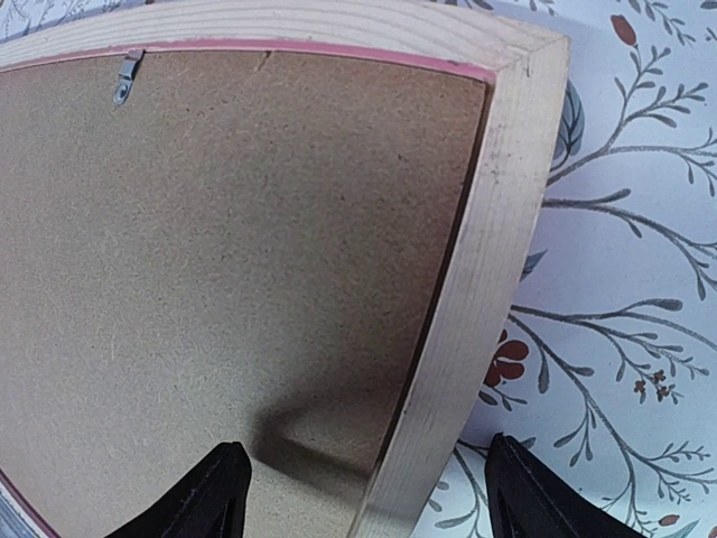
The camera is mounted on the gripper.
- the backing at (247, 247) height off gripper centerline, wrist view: up: 50 mm
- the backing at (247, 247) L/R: left
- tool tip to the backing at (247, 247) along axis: 28 mm
